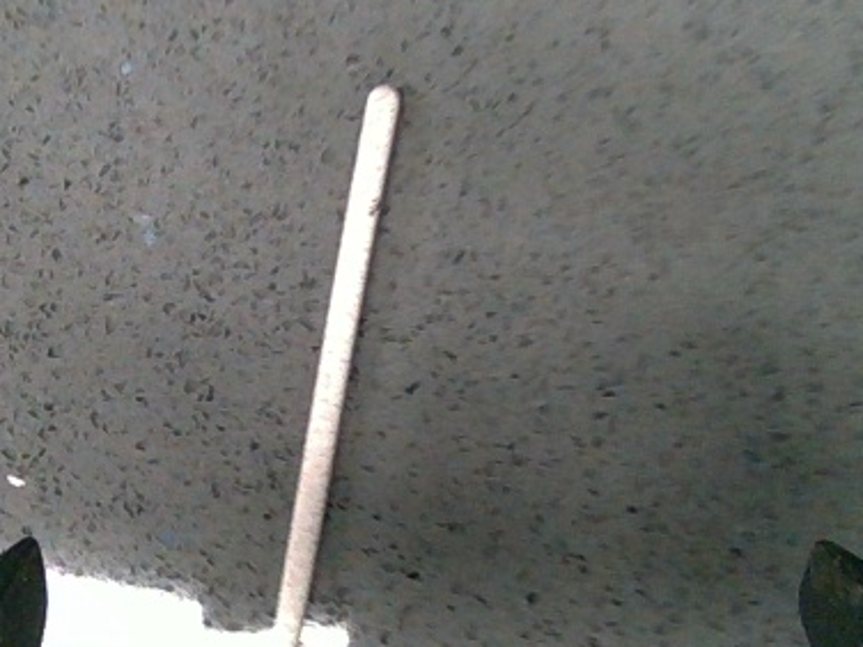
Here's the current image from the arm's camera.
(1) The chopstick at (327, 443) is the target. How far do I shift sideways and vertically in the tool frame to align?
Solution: 0.9 cm to the left and 4.8 cm down
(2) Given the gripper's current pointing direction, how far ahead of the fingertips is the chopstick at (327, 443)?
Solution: 9.0 cm
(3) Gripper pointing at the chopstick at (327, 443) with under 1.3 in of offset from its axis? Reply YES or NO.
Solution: NO
